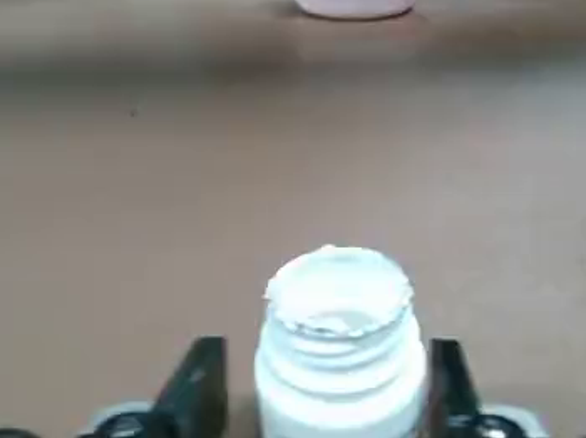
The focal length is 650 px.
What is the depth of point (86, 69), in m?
0.413
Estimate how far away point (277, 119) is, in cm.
33.7
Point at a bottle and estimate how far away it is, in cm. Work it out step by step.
Location: (340, 365)
Edges: (258, 397), (426, 397)
Apparent size = 426 - 258 = 168 px
True size: about 3.1 cm
Depth = focal length * true size / apparent size = 650 * 3.1 / 168 = 12.0 cm
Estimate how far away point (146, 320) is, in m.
0.198
